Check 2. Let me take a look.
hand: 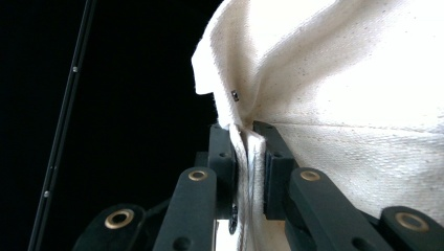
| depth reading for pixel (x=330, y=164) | 0.172 m |
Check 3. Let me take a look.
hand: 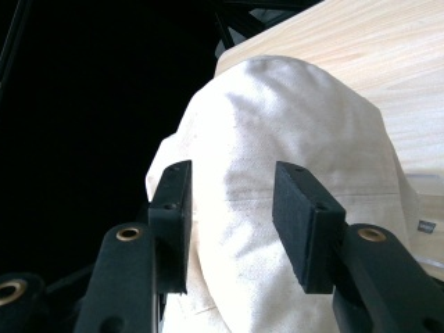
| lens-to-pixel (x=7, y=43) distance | 0.887 m |
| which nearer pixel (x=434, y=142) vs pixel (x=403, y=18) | pixel (x=434, y=142) |
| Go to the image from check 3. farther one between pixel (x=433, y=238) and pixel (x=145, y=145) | pixel (x=145, y=145) |
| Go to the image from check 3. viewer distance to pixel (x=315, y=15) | 0.462 m |
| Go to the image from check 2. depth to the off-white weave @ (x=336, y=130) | 0.169 m |
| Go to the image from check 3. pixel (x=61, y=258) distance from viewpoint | 0.961 m |
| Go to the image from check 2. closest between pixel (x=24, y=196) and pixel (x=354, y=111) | pixel (x=354, y=111) |
